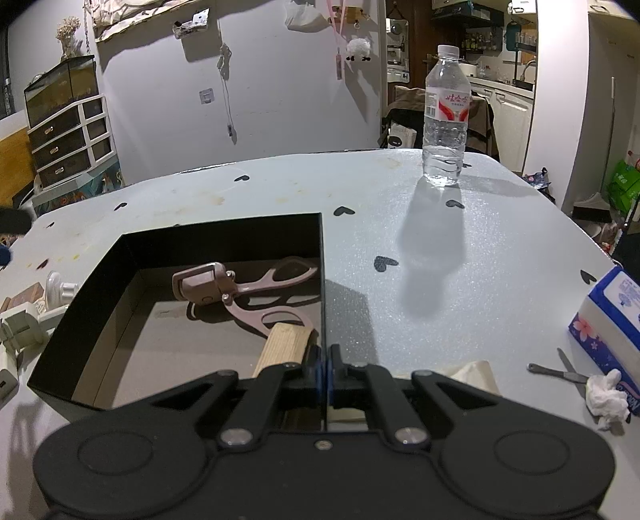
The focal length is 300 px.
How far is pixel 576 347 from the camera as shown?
187 millimetres

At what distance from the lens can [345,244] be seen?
31.6cm

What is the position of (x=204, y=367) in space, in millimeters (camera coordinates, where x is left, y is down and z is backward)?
(92, 67, -203)

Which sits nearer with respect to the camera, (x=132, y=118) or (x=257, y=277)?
(x=257, y=277)

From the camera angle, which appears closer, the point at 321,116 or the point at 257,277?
the point at 257,277

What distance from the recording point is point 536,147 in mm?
1331

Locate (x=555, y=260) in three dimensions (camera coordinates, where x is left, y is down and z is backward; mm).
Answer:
(-272, -21, -276)

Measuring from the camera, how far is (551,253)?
0.287m

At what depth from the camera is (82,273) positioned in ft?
1.012

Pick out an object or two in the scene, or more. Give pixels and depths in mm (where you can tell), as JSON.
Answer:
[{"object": "water bottle", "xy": [446, 120]}, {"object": "black box", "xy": [224, 240], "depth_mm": 245}, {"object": "wooden block", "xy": [285, 345], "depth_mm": 170}]

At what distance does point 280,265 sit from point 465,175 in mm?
389

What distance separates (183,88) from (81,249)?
2.821 ft

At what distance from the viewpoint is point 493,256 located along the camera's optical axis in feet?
0.947

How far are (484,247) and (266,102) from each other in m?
0.984

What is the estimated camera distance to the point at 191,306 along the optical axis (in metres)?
0.252

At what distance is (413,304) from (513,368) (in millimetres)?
101

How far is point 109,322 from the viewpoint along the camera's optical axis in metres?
0.209

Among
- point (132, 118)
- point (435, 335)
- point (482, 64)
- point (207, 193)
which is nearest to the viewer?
point (435, 335)
